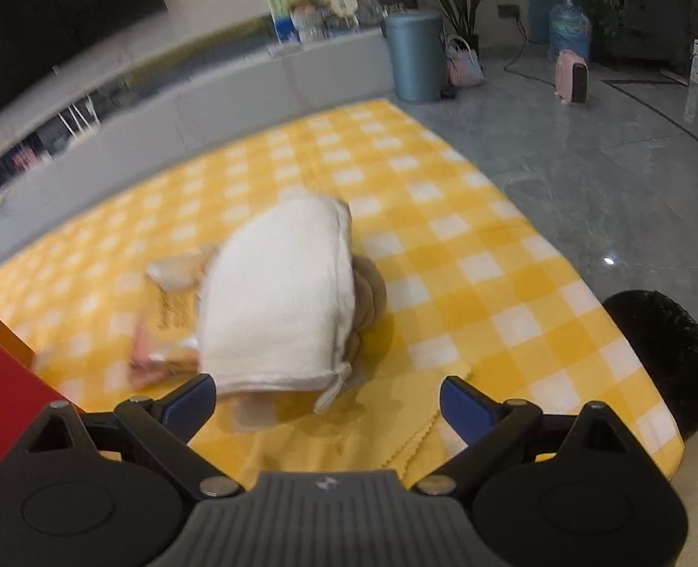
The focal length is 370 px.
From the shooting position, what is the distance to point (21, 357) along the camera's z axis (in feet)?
0.876

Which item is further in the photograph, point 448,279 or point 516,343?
point 448,279

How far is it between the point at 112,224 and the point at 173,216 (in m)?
0.111

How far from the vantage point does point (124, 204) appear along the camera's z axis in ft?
1.430

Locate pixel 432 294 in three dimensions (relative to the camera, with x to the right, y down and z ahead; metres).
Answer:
(0.056, 0.007, 0.248)

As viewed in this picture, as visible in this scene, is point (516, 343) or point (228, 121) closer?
point (516, 343)

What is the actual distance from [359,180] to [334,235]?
160 mm

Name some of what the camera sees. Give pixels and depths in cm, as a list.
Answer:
- white folded towel (281, 305): 19.4 cm
- snack packet (167, 314): 25.1 cm
- yellow checked cloth (434, 196): 31.9 cm

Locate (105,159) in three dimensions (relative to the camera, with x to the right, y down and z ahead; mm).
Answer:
(-1088, -569, 1341)

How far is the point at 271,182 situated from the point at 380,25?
1.465m

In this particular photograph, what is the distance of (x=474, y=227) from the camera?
0.283 meters

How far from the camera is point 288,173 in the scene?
387 mm

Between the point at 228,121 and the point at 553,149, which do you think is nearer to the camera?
the point at 553,149

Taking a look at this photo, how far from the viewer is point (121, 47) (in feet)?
3.951

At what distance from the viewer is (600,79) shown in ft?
4.869

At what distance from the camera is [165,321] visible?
248 mm

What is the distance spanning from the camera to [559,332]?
0.690 ft
